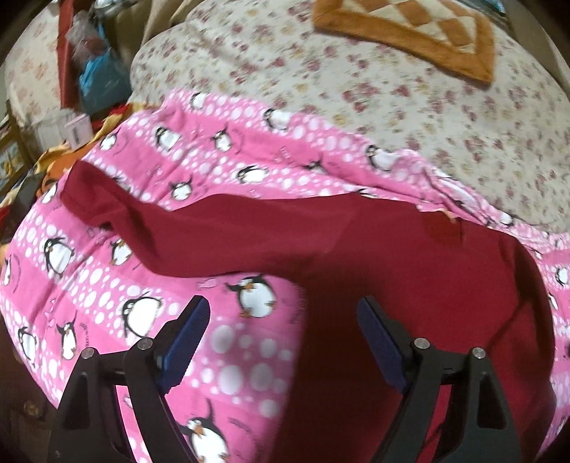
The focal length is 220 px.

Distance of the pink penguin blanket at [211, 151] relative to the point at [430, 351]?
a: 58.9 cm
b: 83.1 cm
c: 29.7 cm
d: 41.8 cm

d

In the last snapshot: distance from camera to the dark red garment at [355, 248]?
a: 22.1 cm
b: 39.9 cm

a

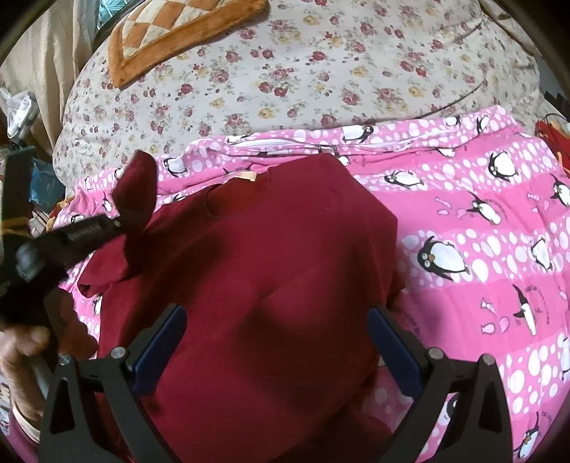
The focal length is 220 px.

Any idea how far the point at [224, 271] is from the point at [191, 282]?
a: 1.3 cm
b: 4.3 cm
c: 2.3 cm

b

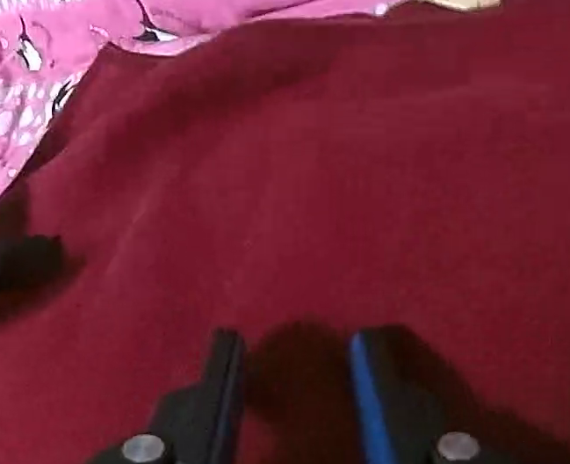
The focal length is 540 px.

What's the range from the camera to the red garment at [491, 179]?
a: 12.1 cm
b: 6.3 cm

a

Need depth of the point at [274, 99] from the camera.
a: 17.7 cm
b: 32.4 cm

a

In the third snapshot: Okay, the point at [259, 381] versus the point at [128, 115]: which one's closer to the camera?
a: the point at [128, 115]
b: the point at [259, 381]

b

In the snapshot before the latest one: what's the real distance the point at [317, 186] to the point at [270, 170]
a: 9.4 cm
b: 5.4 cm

a

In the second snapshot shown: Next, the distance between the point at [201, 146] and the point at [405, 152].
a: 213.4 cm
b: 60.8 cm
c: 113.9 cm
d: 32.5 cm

d

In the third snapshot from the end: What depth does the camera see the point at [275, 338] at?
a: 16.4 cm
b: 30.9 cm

a

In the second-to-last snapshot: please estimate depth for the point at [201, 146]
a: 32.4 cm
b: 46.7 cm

a

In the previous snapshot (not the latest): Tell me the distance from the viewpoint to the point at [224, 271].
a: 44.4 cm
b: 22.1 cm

b

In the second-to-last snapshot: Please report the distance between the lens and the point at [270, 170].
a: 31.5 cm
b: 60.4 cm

a

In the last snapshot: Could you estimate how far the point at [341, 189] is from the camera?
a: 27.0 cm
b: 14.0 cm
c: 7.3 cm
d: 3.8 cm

b

